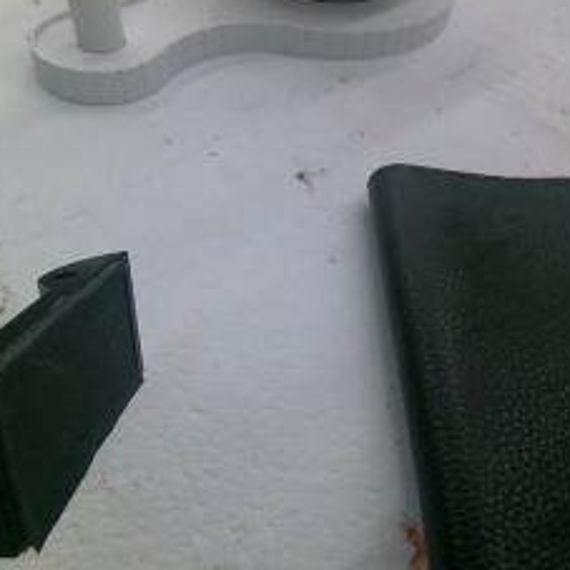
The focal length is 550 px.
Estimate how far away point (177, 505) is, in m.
0.13
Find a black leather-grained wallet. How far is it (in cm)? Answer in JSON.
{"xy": [568, 485], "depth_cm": 13.3}
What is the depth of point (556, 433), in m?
0.14
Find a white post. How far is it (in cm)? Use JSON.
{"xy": [91, 6], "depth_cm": 22.5}
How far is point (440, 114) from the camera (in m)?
0.27
